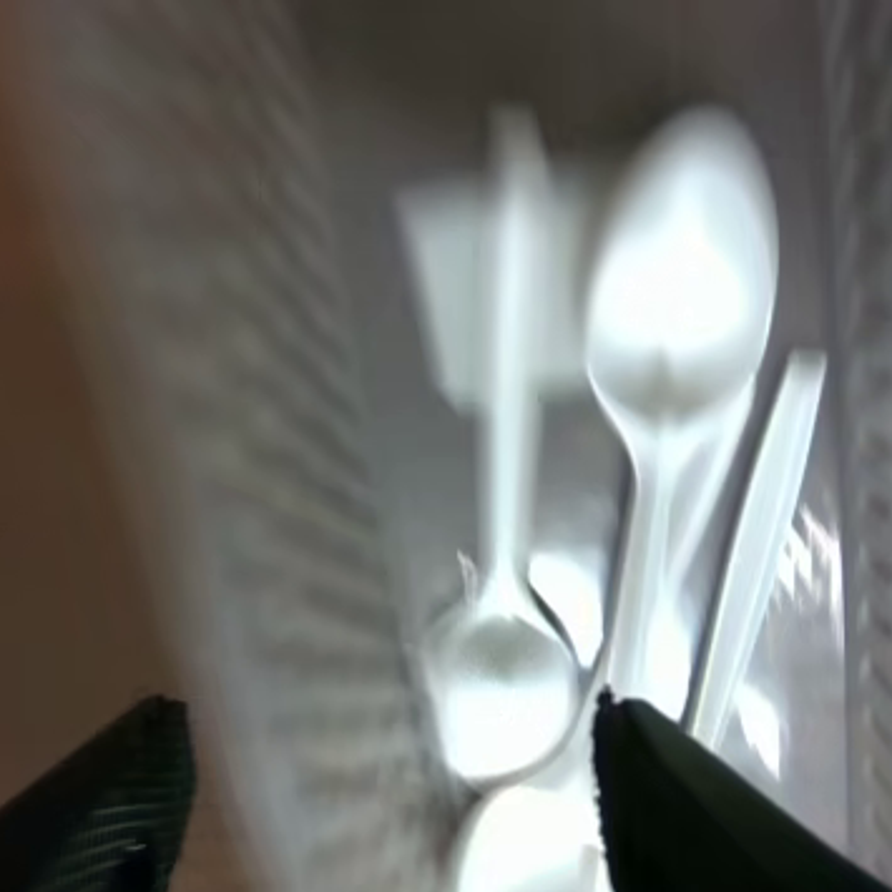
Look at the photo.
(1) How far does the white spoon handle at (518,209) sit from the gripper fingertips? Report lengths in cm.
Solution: Around 12.9 cm to the white spoon handle at (518,209).
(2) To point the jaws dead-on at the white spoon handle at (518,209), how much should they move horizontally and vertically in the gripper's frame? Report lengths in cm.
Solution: Aligning the claw with the white spoon handle at (518,209) in the gripper's frame takes 3.1 cm right and 4.0 cm up.
